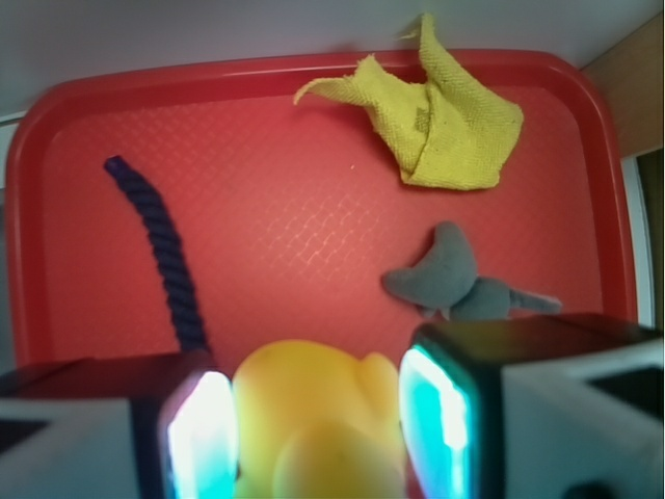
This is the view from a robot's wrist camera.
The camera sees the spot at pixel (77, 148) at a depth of 23 centimetres.
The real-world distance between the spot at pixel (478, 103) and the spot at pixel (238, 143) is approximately 15 centimetres.
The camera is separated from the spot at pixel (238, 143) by 23 centimetres.
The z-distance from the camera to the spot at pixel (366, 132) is 23 centimetres.
